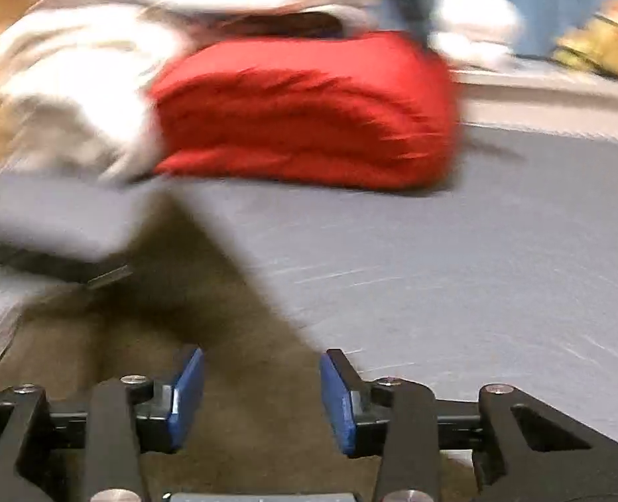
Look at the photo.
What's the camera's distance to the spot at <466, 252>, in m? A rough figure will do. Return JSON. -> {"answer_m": 0.61}
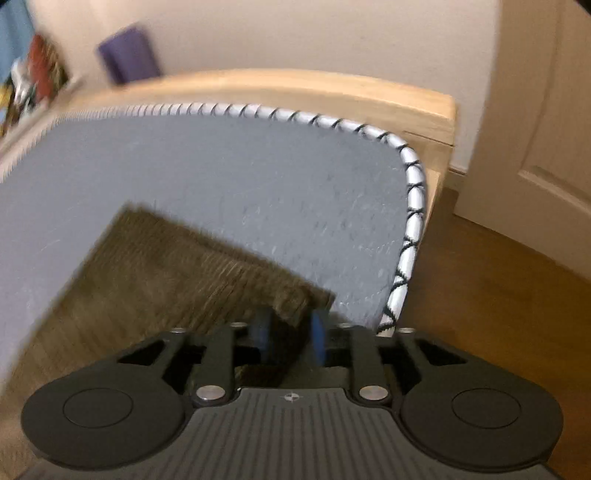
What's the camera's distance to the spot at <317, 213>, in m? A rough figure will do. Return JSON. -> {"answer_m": 0.27}
